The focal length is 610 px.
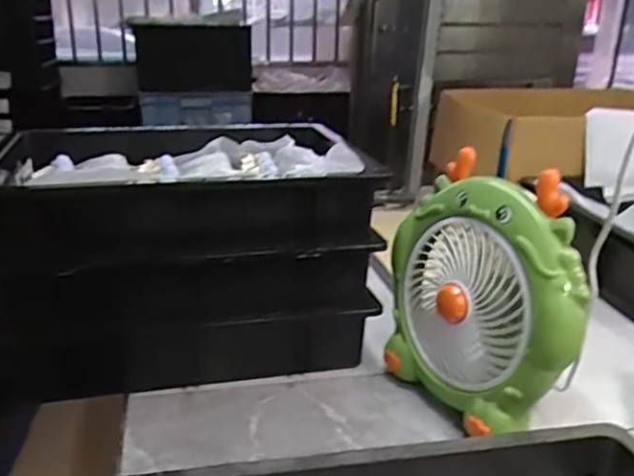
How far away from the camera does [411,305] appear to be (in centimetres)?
71.7

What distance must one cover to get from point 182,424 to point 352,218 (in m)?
0.322

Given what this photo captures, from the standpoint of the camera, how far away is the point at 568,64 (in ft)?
8.014

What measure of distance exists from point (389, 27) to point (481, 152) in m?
0.718

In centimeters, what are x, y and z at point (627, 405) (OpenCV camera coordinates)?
(35.6, 19.2, 71.0)

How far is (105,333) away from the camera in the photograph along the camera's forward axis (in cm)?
70.1

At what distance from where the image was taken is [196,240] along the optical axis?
2.604 ft

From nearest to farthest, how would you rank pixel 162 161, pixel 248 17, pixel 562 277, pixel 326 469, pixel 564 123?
pixel 326 469 → pixel 562 277 → pixel 162 161 → pixel 564 123 → pixel 248 17

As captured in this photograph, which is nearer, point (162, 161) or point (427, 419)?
point (427, 419)

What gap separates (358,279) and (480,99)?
2.691ft

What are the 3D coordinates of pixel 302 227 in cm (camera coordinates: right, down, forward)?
(-1.8, -1.3, 76.6)

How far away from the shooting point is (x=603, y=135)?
1127mm

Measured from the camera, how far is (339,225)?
788 mm

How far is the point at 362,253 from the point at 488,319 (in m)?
0.160

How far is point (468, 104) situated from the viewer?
137.3 cm

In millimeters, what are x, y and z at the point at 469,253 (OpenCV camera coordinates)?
(155, 16, 627)

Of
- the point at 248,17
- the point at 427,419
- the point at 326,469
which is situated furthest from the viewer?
the point at 248,17

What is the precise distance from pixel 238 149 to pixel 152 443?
1.735 ft

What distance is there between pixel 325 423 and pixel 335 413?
20 millimetres

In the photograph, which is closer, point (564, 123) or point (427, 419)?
point (427, 419)

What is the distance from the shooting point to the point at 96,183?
26.31 inches

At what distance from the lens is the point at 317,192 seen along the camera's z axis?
2.241 ft
